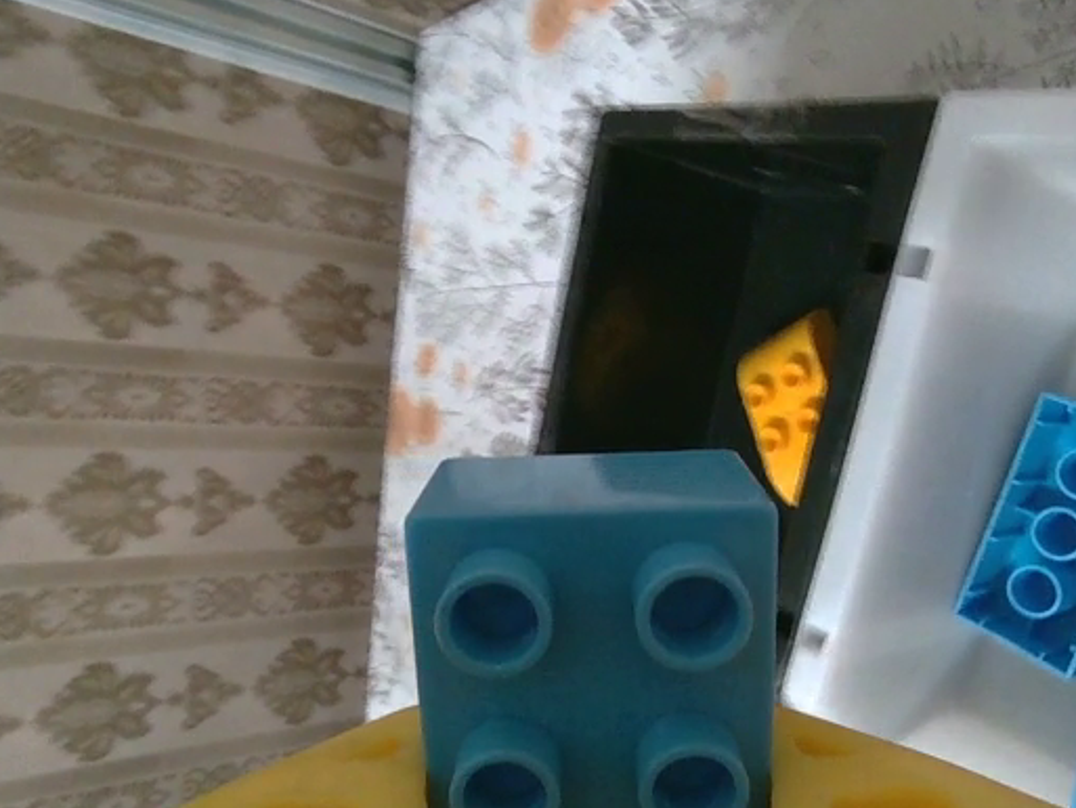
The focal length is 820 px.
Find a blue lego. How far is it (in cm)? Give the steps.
Pixel: (600, 687)
Opposite edges: (420, 693), (772, 693)
Apparent size = 772 - 420 = 352 px
Actual size ≈ 3.1 cm
Distance from the camera = focal length · actual size / apparent size = 820 · 3.1 / 352 = 7.2 cm
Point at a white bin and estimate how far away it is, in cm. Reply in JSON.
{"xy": [1045, 204], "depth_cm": 18.3}
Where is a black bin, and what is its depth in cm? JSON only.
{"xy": [697, 246], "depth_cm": 29.2}
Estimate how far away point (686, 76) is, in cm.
34.2
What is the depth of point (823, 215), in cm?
28.3
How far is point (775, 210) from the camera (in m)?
0.299
